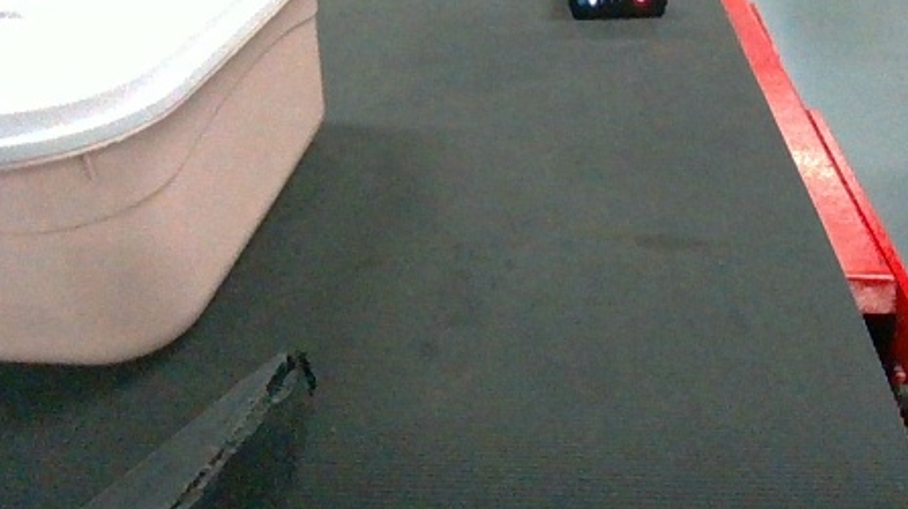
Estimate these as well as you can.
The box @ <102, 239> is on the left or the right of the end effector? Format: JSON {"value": "left"}
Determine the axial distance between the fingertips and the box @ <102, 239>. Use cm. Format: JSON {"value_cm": 20.8}
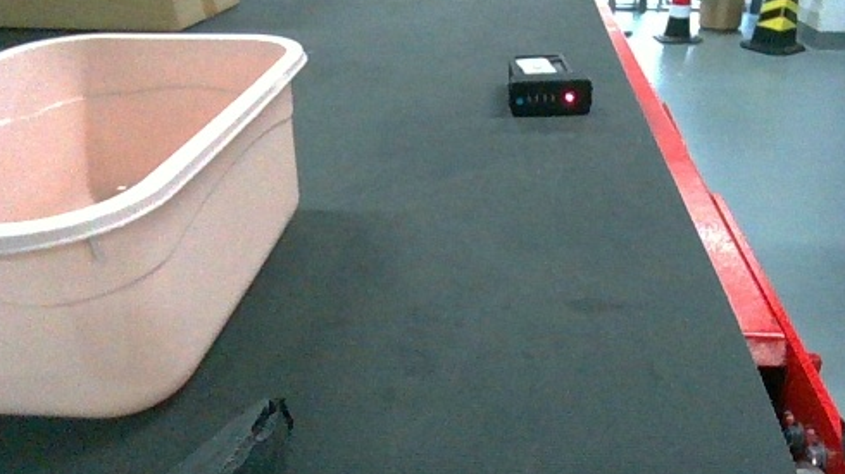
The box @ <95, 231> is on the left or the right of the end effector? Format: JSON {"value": "left"}
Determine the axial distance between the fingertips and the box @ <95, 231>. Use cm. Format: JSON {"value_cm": 19.4}
